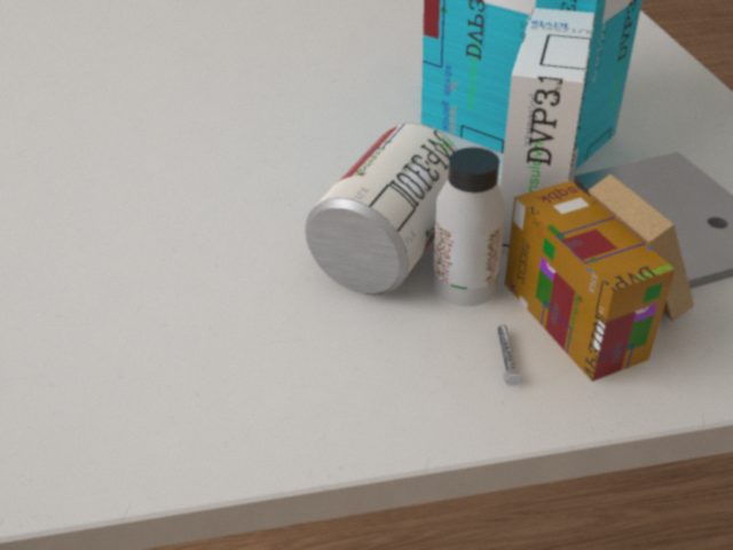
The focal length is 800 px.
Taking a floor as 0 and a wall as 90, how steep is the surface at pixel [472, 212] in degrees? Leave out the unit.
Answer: 67
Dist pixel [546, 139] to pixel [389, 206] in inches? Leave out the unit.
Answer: 4.2
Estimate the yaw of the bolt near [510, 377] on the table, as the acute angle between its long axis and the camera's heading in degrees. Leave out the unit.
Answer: 0
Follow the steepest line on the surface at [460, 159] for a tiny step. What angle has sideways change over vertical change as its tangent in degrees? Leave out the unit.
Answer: 90
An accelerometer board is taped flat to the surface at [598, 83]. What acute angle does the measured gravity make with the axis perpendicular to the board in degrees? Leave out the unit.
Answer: 90
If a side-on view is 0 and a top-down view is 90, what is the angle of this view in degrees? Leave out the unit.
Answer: 40
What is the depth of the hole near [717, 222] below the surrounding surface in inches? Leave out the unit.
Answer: 0.2
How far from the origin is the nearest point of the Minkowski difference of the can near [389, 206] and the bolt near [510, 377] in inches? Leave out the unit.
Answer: 2.6
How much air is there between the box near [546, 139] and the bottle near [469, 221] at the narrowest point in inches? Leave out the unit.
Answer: 0.9
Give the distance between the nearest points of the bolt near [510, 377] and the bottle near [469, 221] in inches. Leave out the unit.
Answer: 1.1
